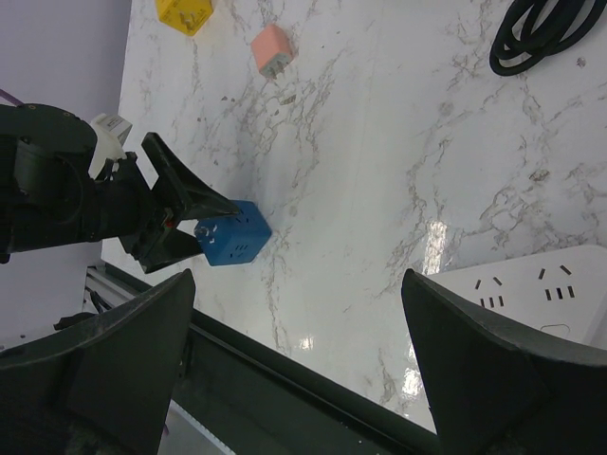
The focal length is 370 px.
Question: Putting the blue cube socket and the white power strip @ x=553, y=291 in a lunchbox without changing their sideways order in the image, on which side does the white power strip end up: right or left?
Answer: right

Question: If the gripper were lined up over the blue cube socket but meant to reach the white power strip, which way should it shift in the image, left or right?
Answer: right

Question: Pulled directly away from the camera, would the blue cube socket lead the way ahead of the white power strip?
Answer: yes

Question: If the two were slid sideways, each keeping its distance from the camera, until they overlapped in the picture, which of the blue cube socket or the white power strip would be on top?
Answer: the white power strip

